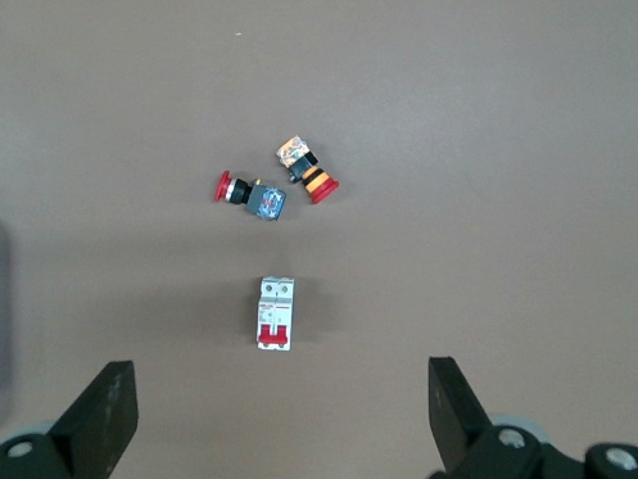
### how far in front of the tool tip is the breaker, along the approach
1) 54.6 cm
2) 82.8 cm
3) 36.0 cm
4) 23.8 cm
3

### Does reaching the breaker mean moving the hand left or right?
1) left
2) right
1

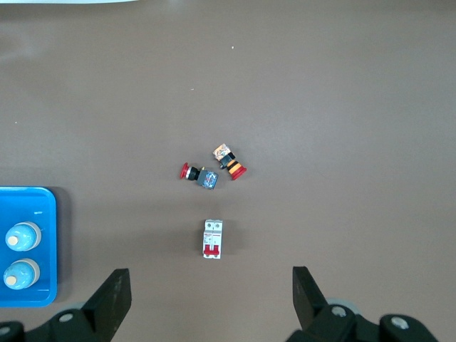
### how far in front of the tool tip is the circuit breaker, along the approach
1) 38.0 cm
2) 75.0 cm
1

